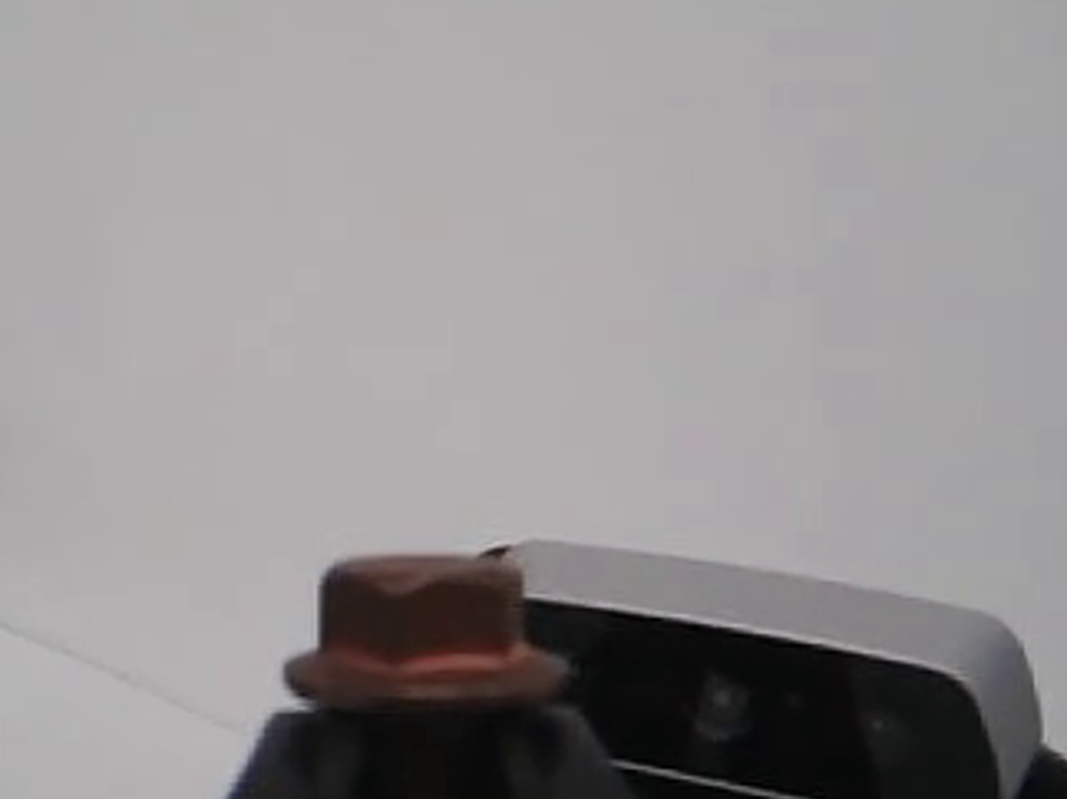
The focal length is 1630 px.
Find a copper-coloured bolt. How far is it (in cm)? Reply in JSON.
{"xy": [417, 632], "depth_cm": 10.6}
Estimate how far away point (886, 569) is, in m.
0.72
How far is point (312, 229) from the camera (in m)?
0.80
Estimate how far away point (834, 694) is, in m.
0.22
